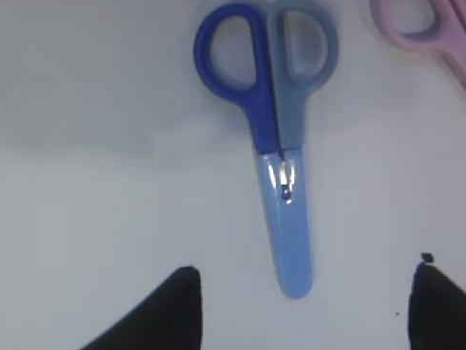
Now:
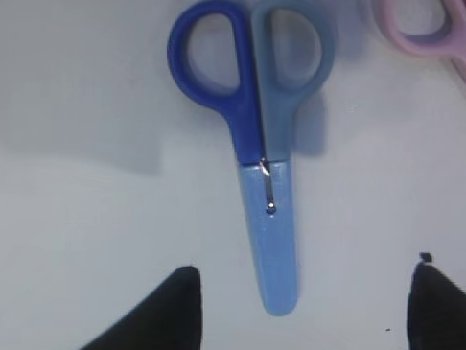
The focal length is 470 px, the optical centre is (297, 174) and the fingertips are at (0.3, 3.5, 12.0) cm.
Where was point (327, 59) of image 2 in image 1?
[332, 55]
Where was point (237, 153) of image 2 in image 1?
[254, 142]
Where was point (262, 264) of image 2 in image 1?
[278, 248]
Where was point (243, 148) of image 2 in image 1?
[260, 137]
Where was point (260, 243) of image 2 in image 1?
[276, 228]
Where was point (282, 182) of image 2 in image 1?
[296, 169]
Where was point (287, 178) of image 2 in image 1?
[300, 165]
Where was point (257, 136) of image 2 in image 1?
[272, 126]
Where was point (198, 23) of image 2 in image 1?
[220, 25]
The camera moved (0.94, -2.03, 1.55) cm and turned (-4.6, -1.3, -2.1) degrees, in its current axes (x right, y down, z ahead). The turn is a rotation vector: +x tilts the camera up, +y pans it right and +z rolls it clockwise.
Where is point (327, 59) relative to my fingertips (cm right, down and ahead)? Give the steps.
Same point in image 1: (332, 55)
Lens distortion: small
With the camera's turn undone = (332, 55) rotated by (4.6, 1.3, 2.1) degrees = (349, 15)
Shift in y = 15 - 59 = -44 px
Pixels from centre = 15 - 174 = -159 px
Depth = (focal length * move down - pixels from centre * move ahead) / shift = (470 * (-2.03) - (-159) * 1.55) / (-44) = (-954.1 - (-246.45)) / (-44) = -707.65 / (-44) = 16.1 cm
Right of the camera = (x - centre x) * depth / focal length = (327 - 297) * 16.1 / 470 = 1.0 cm
Down from the camera = (y - centre y) * depth / focal length = (59 - 174) * 16.1 / 470 = -3.9 cm
From the fingertips = (right, down, depth) - fingertips = (1.0, -3.9, 16.1) - (0.3, 3.5, 12.0) = (0.7, -7.4, 4.1) cm
Would the fingertips close on that exact spot? no
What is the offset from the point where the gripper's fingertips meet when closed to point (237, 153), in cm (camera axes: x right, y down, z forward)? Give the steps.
Same point in image 1: (254, 142)
Lens distortion: small
With the camera's turn undone = (254, 142) rotated by (4.6, 1.3, 2.1) degrees = (266, 103)
Shift in y = 103 - 153 = -50 px
Pixels from centre = 103 - 174 = -71 px
Depth = (focal length * move down - pixels from centre * move ahead) / shift = (470 * (-2.03) - (-71) * 1.55) / (-50) = (-954.1 - (-110.05)) / (-50) = -844.05 / (-50) = 16.9 cm
Right of the camera = (x - centre x) * depth / focal length = (237 - 297) * 16.9 / 470 = -2.2 cm
Down from the camera = (y - centre y) * depth / focal length = (153 - 174) * 16.9 / 470 = -0.8 cm
From the fingertips = (right, down, depth) - fingertips = (-2.2, -0.8, 16.9) - (0.3, 3.5, 12.0) = (-2.5, -4.3, 4.9) cm
Would the fingertips close on that exact spot? no
